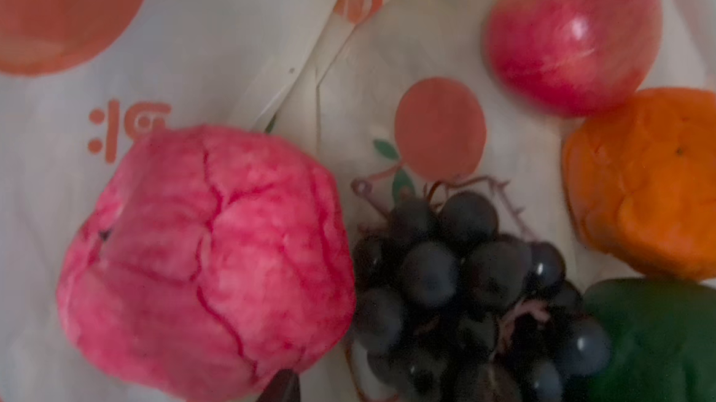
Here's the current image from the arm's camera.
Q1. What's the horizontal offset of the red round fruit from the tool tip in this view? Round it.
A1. 7 cm right or so.

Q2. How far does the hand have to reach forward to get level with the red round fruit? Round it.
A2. 10 cm forward.

